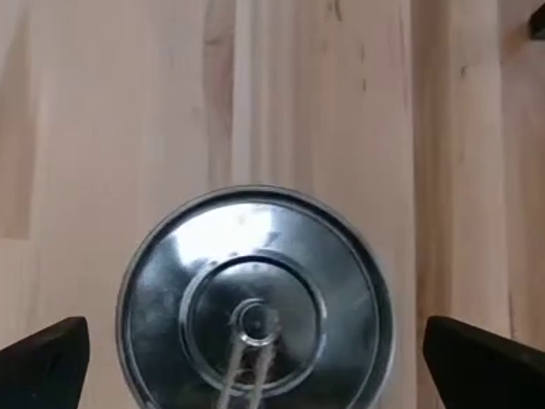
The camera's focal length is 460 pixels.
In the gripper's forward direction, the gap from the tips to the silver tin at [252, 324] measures 0.017 m.
